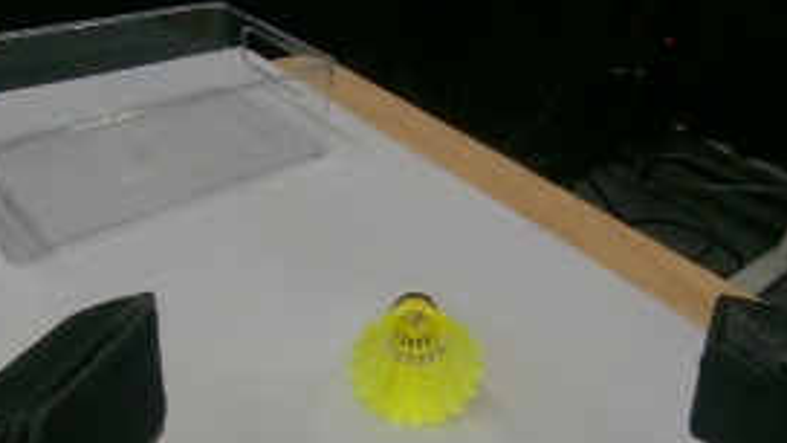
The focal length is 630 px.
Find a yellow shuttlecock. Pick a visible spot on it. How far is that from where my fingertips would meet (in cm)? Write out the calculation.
Where the fingertips would meet: at (413, 328), depth: about 11.2 cm
Yellow shuttlecock: at (418, 369), depth: about 32.3 cm
Forward = object depth - fingertip depth = 32.3 - 11.2 = 21.1 cm
Right of the fingertips: about 1.9 cm
Down from the fingertips: about 3.3 cm
Distance = sqrt(forward^2 + right^2 + down^2) = sqrt(21.1^2 + 1.9^2 + 3.3^2) = 21.4 cm
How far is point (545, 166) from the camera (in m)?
1.810
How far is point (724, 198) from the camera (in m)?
1.885
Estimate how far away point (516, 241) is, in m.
0.444
